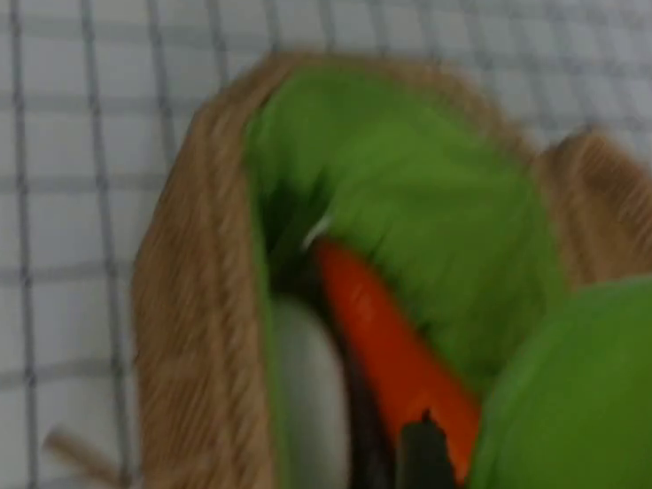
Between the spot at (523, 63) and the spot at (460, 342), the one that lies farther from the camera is the spot at (523, 63).
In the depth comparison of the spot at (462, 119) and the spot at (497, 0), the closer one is the spot at (462, 119).
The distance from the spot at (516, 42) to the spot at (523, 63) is 2.0 cm.
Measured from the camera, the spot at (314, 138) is 35.0 cm away.
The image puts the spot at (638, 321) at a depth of 9.0 cm.
